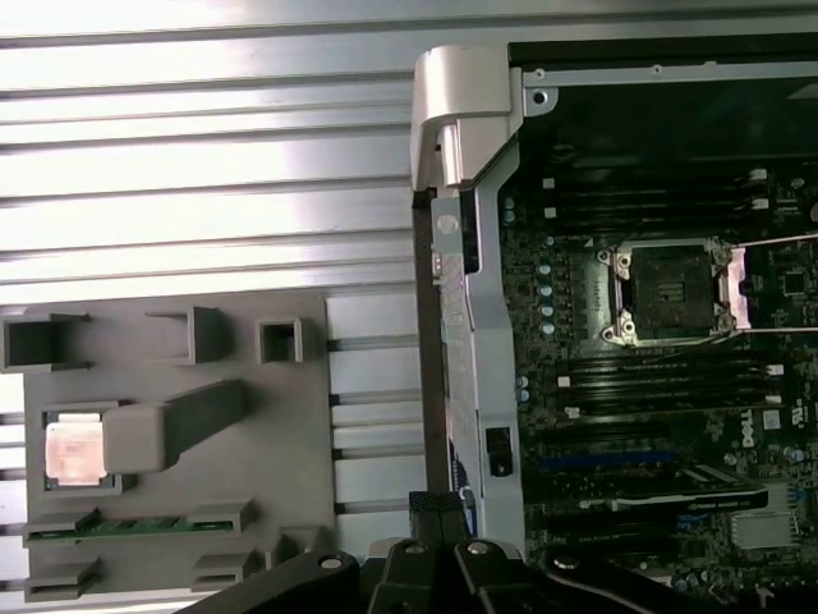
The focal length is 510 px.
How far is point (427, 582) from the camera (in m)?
0.09
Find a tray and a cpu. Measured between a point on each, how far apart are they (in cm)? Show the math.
Tray: at (294, 435), depth ≈ 36.6 cm
Cpu: at (78, 450), depth ≈ 34.6 cm
Gap in the image plane ≈ 14.5 cm
Depth gap = 36.6 − 34.6 = 2.0 cm
Distance = √(gap in the image plane² + depth gap²) = √(14.5² + 2.0²) = 14.6 cm
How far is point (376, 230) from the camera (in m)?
0.38
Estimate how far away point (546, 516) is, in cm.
35.2
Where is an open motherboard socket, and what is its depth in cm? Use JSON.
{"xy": [667, 294], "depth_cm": 35.7}
